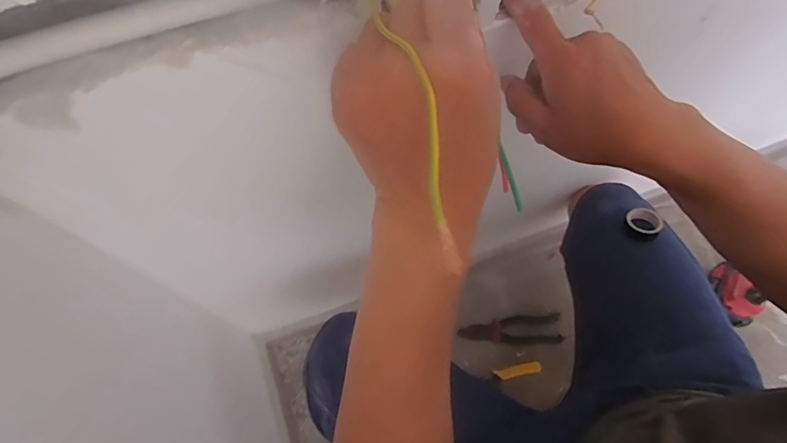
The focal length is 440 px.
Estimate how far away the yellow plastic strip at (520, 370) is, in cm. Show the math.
Edges: (495, 376), (541, 365)
True size ≈ 9.0 cm
Size in the image = √((541 − 495)² + (376 − 365)²) = 47 px
Distance = focal length × true size ÷ size in the image = 440 × 9.0 ÷ 47 = 84.3 cm
